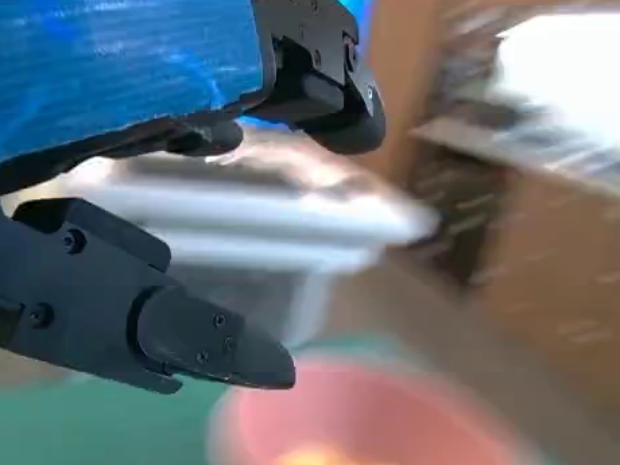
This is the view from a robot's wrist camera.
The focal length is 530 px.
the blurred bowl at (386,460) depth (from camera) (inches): 15
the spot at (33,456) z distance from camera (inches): 15
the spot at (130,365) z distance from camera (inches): 4
